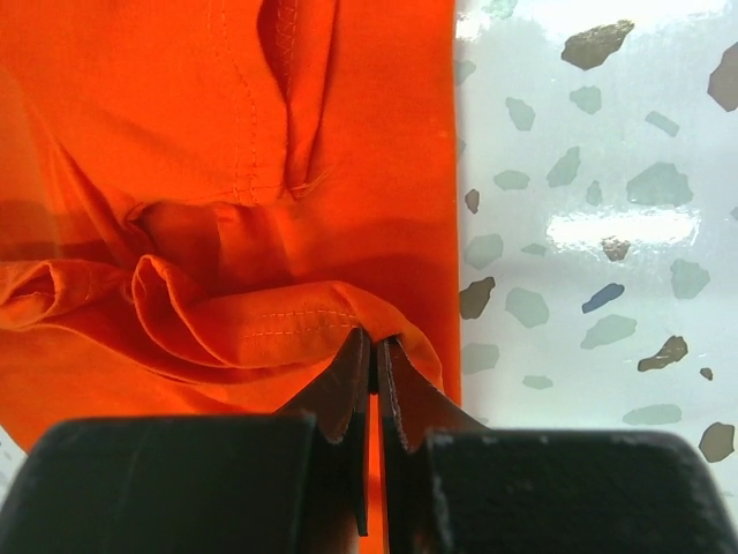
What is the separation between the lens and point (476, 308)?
0.587 ft

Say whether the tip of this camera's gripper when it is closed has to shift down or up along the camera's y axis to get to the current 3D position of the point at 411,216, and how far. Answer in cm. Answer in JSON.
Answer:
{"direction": "up", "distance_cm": 4.2}

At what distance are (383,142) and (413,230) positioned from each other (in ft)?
0.105

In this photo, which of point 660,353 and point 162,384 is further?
point 162,384

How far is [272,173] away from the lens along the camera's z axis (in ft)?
0.506

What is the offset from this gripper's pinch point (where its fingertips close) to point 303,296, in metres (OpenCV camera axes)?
(-0.024, -0.014, 0.004)

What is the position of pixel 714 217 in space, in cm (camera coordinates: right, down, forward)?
(11.0, -2.2, 14.6)

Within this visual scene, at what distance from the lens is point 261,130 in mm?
151

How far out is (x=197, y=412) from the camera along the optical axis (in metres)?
0.204

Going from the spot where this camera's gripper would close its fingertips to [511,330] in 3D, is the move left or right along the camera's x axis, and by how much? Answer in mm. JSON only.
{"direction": "right", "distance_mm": 54}

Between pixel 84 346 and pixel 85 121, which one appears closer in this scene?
pixel 85 121

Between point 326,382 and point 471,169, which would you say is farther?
point 471,169

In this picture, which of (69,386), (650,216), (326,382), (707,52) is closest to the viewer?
(326,382)

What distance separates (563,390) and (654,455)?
167 millimetres

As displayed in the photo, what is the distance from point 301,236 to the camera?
16.9cm

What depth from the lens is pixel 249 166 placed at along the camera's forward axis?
15.4 cm

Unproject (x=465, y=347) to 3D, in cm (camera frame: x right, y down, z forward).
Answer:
(3.6, 2.6, 18.7)

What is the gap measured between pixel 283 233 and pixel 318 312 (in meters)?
0.038

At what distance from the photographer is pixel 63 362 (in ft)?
0.632

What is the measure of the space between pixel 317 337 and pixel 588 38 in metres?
0.124

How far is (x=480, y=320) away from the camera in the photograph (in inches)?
7.11

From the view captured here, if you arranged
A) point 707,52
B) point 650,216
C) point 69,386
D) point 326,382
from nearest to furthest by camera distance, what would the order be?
point 326,382 → point 707,52 → point 650,216 → point 69,386

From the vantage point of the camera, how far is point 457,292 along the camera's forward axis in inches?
6.70

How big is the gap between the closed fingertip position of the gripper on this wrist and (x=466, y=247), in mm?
51

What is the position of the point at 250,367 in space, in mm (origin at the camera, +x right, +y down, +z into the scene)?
(-44, 29, 156)

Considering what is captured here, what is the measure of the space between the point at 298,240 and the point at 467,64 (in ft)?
0.275

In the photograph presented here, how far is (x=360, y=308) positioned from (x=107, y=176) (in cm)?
10.9
